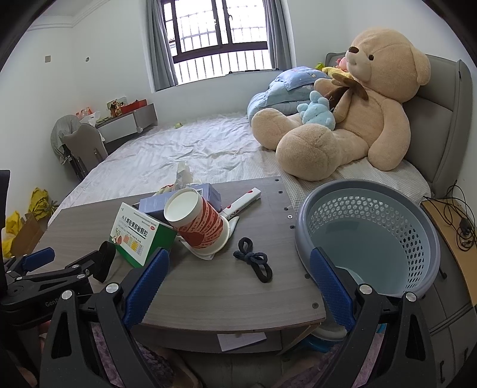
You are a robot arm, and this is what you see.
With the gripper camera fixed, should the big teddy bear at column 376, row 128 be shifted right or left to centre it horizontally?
left

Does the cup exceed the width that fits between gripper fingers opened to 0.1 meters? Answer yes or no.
no

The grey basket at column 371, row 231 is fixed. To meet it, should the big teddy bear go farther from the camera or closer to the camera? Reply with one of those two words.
closer

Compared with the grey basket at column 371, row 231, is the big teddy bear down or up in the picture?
up

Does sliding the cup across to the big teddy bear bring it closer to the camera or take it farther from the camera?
farther

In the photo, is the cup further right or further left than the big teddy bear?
left

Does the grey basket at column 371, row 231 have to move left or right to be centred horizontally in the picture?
left

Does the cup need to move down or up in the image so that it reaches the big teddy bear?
up

